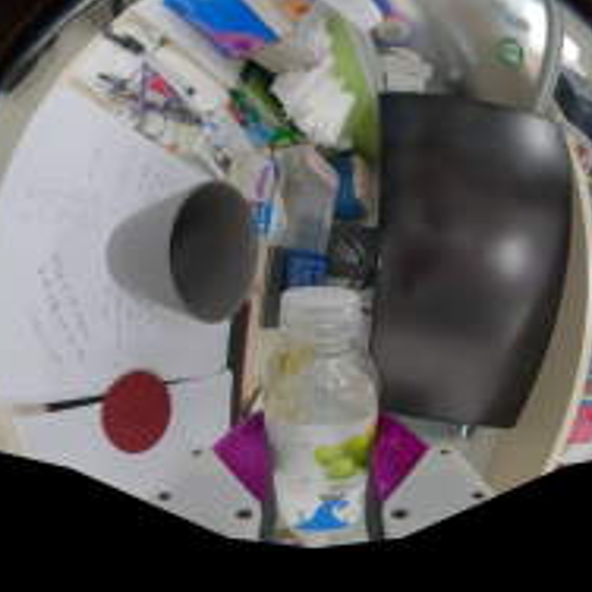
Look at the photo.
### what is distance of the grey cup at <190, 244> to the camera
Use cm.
about 21.3 cm

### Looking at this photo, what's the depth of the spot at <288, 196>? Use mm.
about 363 mm

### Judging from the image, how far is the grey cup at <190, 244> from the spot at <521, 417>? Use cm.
about 58.2 cm

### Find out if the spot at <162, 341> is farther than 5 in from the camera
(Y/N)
Y

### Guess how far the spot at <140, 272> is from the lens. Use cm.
about 14.0 cm

